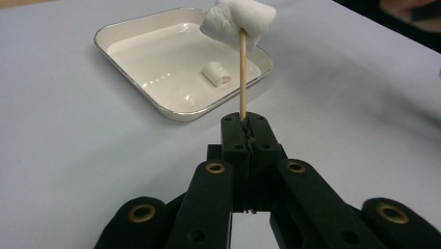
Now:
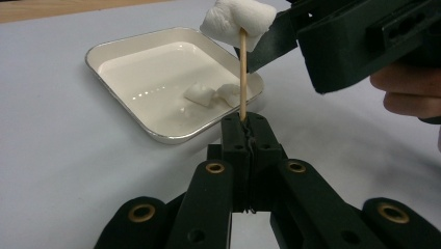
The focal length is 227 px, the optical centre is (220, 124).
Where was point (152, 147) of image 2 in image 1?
[165, 125]
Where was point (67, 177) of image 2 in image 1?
[84, 153]
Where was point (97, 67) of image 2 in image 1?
[106, 49]
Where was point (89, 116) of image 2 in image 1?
[102, 96]
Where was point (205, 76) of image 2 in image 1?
[214, 55]
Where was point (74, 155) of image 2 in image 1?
[89, 132]
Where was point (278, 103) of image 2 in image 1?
[288, 81]
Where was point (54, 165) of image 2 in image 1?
[71, 142]
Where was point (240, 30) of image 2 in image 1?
moved
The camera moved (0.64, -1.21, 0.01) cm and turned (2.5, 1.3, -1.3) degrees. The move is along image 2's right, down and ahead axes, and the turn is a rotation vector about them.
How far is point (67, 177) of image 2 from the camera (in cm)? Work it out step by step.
In image 1: (84, 153)
Lens distortion: small
With the camera's turn undone = (84, 153) rotated by (-2.5, -1.3, 1.3) degrees = (75, 160)
Shift in y = 160 − 177 = -17 px
Pixels from centre = 160 − 124 = 36 px
Depth = (focal length × move down − pixels from centre × move ahead) ÷ shift = (227 × (-1.21) − 36 × 0.01) ÷ (-17) = (-274.67 − 0.36) ÷ (-17) = -275.03 ÷ (-17) = 16.2 cm
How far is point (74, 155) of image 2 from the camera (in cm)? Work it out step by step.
In image 1: (89, 132)
Lens distortion: small
With the camera's turn undone = (89, 132) rotated by (-2.5, -1.3, 1.3) degrees = (81, 139)
Shift in y = 139 − 155 = -16 px
Pixels from centre = 139 − 124 = 15 px
Depth = (focal length × move down − pixels from centre × move ahead) ÷ shift = (227 × (-1.21) − 15 × 0.01) ÷ (-16) = (-274.67 − 0.15) ÷ (-16) = -274.82 ÷ (-16) = 17.2 cm
